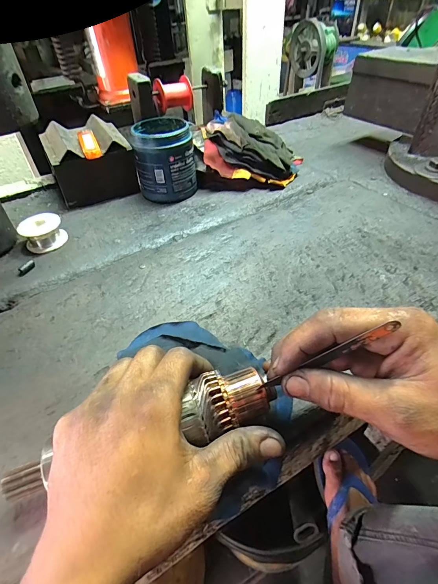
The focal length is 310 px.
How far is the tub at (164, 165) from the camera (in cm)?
49.6
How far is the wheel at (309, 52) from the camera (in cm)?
91.2
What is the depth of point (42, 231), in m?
0.411
